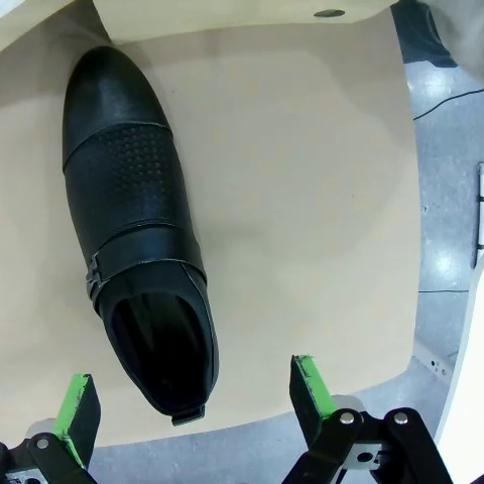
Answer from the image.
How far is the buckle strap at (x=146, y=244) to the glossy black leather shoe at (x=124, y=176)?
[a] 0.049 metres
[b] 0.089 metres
a
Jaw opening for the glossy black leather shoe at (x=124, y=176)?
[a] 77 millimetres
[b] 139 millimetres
a
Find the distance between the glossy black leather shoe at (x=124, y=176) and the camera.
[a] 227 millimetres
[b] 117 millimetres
a
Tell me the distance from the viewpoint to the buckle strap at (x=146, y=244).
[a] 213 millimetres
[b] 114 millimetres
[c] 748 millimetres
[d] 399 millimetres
a
